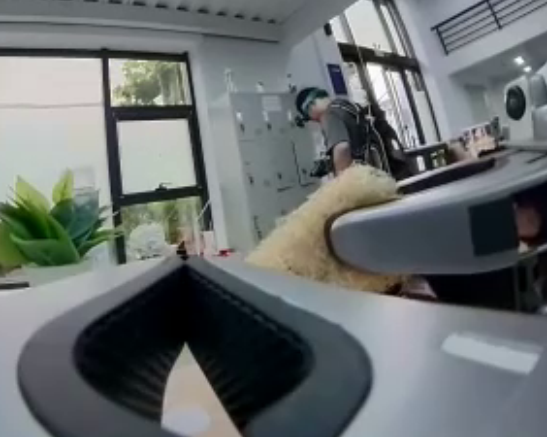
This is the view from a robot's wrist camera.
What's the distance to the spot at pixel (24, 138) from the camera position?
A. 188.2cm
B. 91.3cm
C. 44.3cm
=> A. 188.2cm
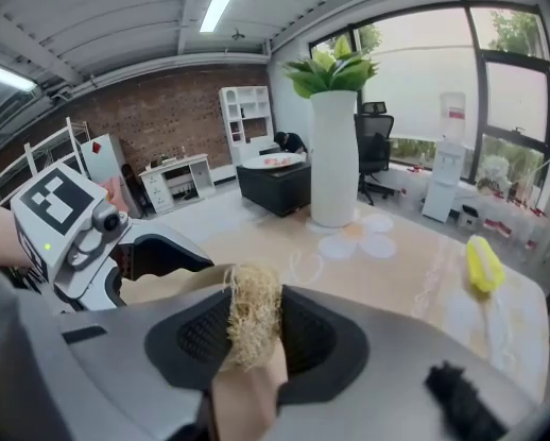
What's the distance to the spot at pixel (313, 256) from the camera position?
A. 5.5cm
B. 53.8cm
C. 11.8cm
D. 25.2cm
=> D. 25.2cm
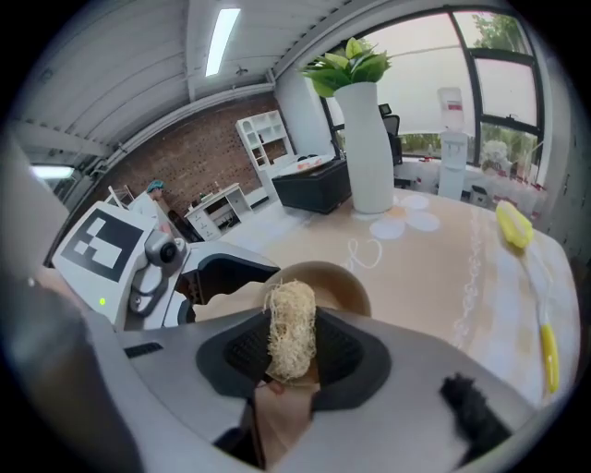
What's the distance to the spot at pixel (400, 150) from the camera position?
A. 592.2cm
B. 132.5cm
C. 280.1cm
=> B. 132.5cm
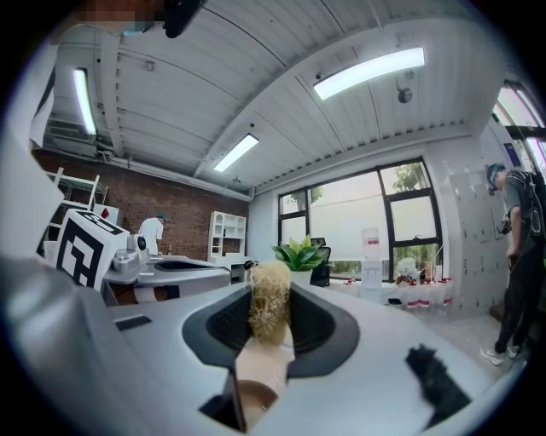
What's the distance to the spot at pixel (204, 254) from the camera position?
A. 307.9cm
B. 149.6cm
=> A. 307.9cm
